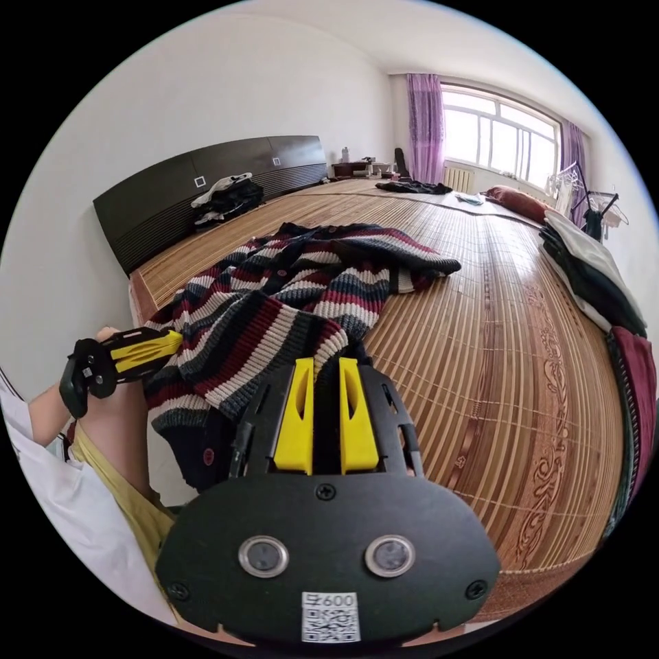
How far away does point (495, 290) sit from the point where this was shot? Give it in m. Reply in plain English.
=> It's 0.273 metres away.
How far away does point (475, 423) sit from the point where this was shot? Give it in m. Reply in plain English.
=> It's 0.154 metres away.
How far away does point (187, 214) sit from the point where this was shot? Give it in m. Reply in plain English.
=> It's 1.009 metres away.
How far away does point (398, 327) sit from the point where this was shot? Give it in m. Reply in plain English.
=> It's 0.256 metres away.
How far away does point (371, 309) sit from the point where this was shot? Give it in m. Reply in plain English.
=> It's 0.255 metres away.
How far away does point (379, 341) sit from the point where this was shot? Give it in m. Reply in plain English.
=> It's 0.245 metres away.
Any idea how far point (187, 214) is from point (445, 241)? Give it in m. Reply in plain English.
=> Roughly 1.613 metres.
